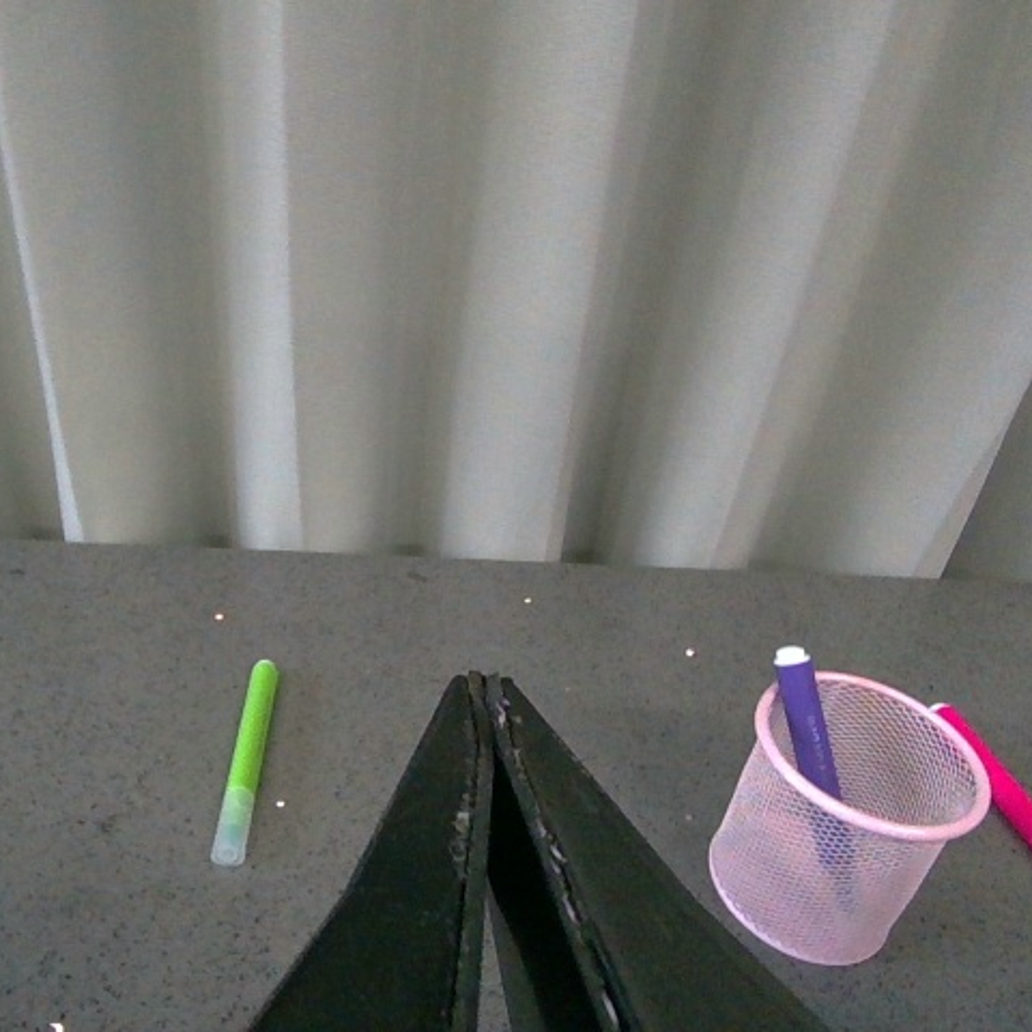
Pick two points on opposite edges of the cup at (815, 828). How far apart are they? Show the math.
True size: about 12.6 cm
Edge pixels: (742, 922), (915, 702)
Size in the image = sqrt((915 - 742)^2 + (922 - 702)^2) = 280 px
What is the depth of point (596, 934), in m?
0.062
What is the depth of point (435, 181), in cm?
51.2
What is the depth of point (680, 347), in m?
0.578
